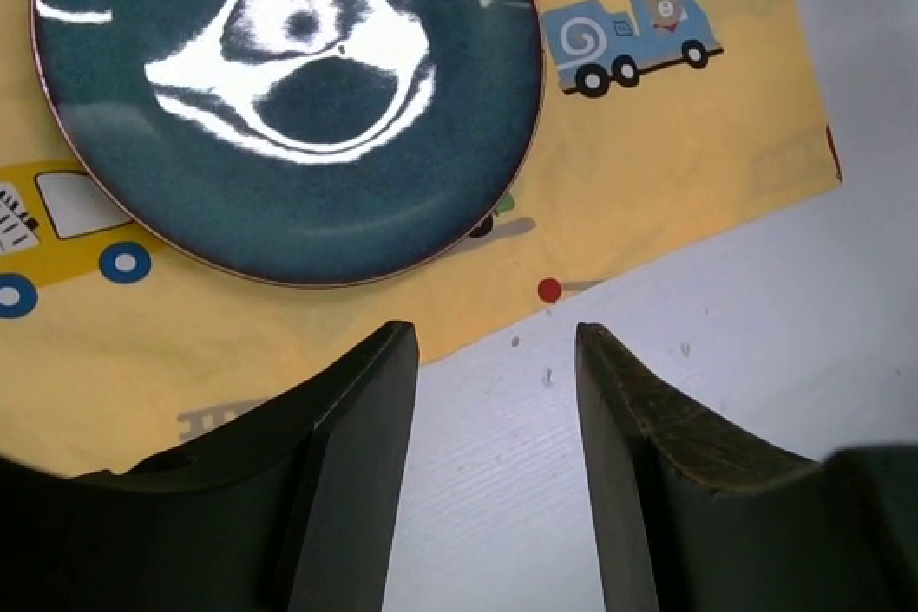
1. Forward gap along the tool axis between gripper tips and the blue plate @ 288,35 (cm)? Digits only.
19.3
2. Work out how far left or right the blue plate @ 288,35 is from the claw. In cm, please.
9.8 to the left
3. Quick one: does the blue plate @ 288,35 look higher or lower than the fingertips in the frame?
higher
